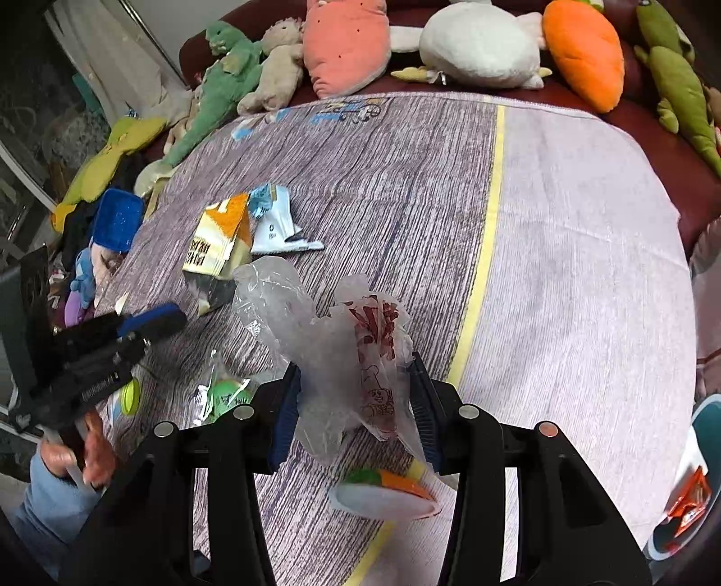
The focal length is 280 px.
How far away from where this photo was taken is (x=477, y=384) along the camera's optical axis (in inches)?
6.75

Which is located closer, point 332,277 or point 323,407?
point 323,407

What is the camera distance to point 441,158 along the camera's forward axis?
27.6 centimetres

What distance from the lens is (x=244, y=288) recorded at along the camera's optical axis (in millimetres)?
127

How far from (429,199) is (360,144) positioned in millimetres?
145

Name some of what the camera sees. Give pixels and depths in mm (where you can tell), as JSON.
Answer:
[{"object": "purple tablecloth", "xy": [563, 271], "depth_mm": 181}, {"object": "teal container", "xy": [702, 473]}, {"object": "lidded cup", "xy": [382, 495], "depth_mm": 124}, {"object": "white-and-blue wrapper", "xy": [279, 221], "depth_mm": 248}]

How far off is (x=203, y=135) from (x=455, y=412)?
3.097ft

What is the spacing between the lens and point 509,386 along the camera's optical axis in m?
0.16

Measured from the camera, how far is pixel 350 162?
318mm

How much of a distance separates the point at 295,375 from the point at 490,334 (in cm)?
14.6

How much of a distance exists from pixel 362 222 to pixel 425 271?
0.08 metres

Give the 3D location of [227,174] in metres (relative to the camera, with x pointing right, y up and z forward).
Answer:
(-0.221, 0.199, 0.409)

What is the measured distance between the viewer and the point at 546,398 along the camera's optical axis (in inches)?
5.83

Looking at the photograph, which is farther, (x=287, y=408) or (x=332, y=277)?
(x=332, y=277)

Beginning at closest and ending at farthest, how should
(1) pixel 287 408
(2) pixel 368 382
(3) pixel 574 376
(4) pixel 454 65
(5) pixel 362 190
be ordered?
1. (1) pixel 287 408
2. (2) pixel 368 382
3. (3) pixel 574 376
4. (5) pixel 362 190
5. (4) pixel 454 65

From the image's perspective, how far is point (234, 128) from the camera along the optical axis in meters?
0.48

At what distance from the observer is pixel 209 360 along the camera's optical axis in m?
0.24

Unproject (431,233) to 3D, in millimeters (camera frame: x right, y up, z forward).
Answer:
(66, 51, 237)
